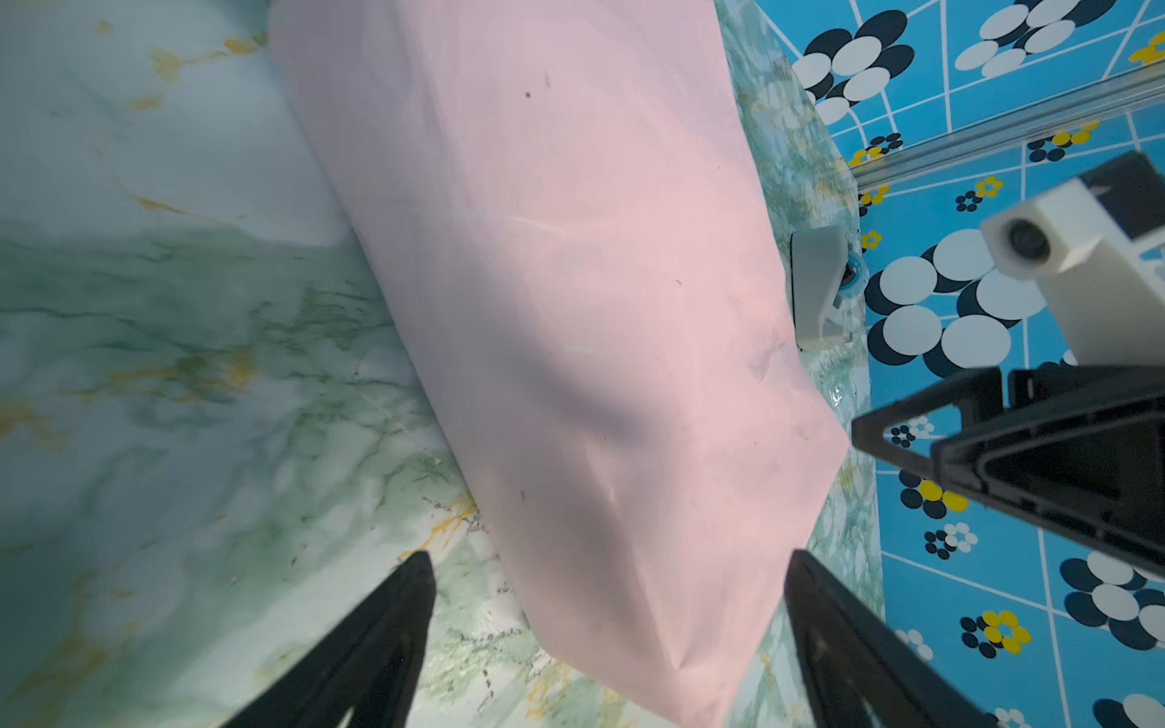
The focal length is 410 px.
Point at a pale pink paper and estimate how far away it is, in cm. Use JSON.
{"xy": [528, 138], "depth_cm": 10.1}
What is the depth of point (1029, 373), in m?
0.211
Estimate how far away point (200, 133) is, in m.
0.108
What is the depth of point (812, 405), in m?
0.183
